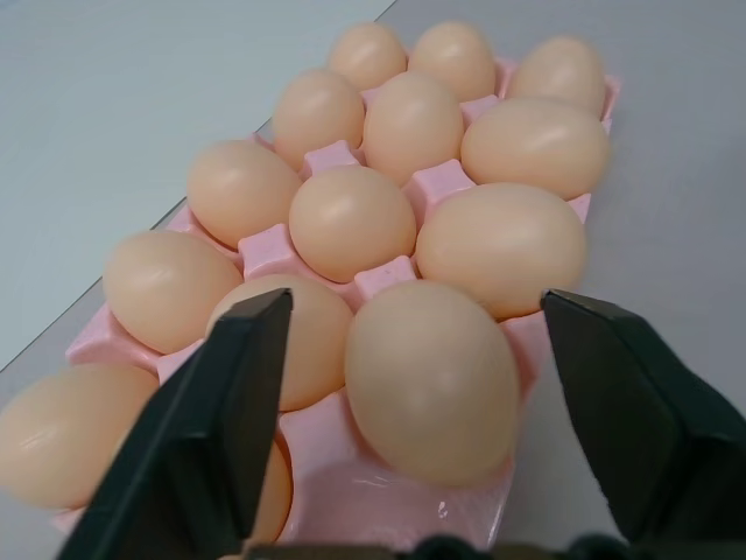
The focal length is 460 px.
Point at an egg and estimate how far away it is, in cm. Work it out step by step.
Position in the image: (431, 372)
Edges: (346, 382), (516, 382)
Size in pixels = 516 - 346 = 170 px
Physical size ≈ 4.0 cm
Depth = focal length * physical size / size in pixels = 460 * 4.0 / 170 = 10.8 cm
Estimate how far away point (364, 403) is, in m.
0.108
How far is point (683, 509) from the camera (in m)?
0.065
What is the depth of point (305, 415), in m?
0.118
